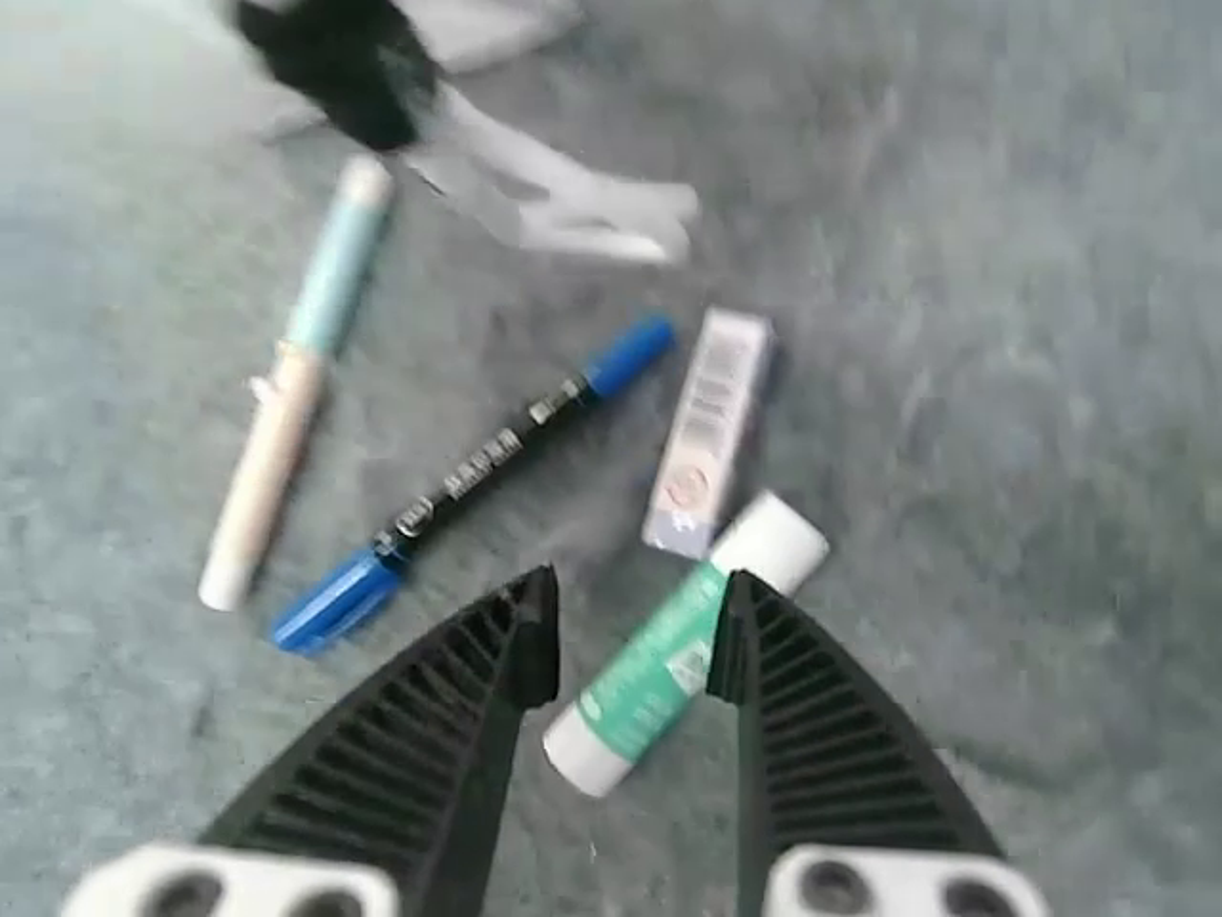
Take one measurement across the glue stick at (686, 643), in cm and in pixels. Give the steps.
True size ≈ 8.9 cm
Edges: (565, 779), (801, 516)
Size in pixels = sqrt((801 - 565)^2 + (779 - 516)^2) = 353 px
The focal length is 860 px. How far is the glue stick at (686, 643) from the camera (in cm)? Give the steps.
Depth = focal length * true size / size in pixels = 860 * 8.9 / 353 = 21.7 cm
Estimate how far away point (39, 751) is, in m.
0.280
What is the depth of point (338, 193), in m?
0.286
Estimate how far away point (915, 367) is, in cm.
20.8
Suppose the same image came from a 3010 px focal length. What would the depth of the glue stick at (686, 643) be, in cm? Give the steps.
Depth = focal length * true size / size in pixels = 3010 * 8.9 / 353 = 75.9 cm
